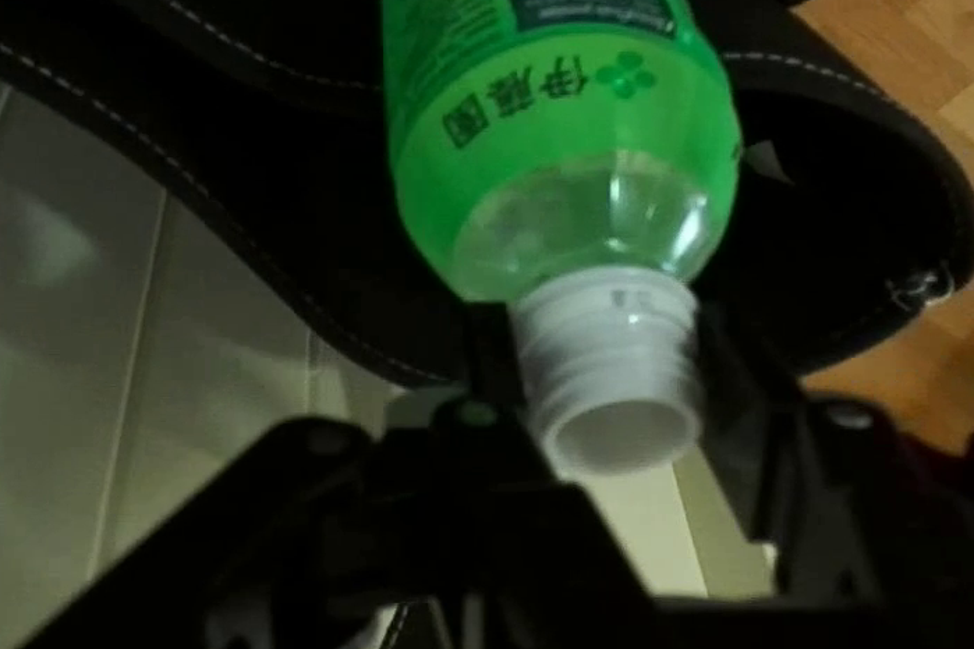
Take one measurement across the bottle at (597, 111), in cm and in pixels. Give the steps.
Real size ≈ 6.0 cm
Edge pixels: (387, 120), (732, 106)
Apparent size = sqrt((732 - 387)^2 + (120 - 106)^2) = 345 px
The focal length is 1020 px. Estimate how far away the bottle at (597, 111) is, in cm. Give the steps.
Depth = focal length * real size / apparent size = 1020 * 6.0 / 345 = 17.7 cm
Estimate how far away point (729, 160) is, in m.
0.177
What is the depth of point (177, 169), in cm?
27.5
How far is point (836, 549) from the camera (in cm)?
10.4
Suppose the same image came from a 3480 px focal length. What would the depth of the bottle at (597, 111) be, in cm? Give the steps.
Depth = focal length * real size / apparent size = 3480 * 6.0 / 345 = 60.5 cm
